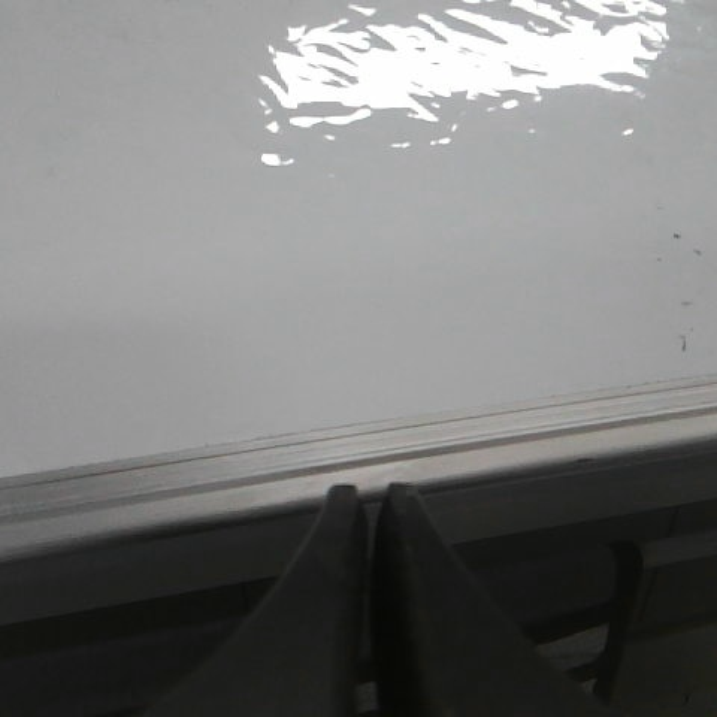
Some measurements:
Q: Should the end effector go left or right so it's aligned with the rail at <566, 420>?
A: right
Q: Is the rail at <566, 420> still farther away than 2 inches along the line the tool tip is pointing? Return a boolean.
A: True
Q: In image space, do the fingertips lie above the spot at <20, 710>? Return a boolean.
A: True
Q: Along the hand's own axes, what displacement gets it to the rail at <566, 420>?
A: Right by 2.2 inches / down by 1.0 inches / forward by 3.4 inches
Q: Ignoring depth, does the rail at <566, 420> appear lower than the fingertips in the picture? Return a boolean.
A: False
